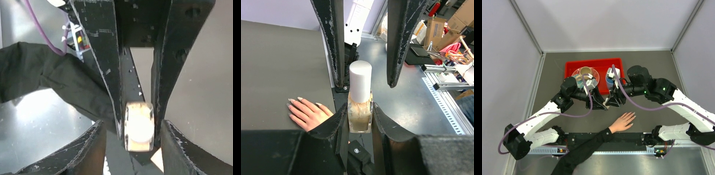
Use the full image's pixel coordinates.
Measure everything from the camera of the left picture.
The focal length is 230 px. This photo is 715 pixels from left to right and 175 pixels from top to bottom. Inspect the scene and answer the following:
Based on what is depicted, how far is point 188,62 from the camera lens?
0.465 m

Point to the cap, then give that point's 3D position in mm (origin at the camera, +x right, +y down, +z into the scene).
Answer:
(139, 125), at (16, 25, 154)

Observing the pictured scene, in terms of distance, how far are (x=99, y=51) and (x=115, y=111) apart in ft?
0.163

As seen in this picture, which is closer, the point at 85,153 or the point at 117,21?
the point at 85,153

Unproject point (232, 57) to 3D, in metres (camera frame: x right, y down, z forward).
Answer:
(0.224, -0.059, 0.432)

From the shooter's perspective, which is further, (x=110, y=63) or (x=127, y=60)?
(x=127, y=60)

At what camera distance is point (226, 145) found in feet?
1.338

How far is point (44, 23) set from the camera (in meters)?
0.639

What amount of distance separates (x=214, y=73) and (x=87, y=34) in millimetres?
371

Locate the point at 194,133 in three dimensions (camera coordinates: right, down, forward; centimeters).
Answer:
(15.1, 8.9, 43.5)

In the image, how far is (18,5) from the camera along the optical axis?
2.275ft

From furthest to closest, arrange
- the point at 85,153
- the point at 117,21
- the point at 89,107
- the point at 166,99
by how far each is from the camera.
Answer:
the point at 89,107, the point at 166,99, the point at 117,21, the point at 85,153

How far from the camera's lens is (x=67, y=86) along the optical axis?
1.663 feet

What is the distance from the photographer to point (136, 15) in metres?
0.146

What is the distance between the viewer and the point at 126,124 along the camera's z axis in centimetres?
15.9

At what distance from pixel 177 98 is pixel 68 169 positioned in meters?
0.410

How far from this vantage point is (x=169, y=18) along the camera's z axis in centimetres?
12.0

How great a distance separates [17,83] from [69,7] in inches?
10.93
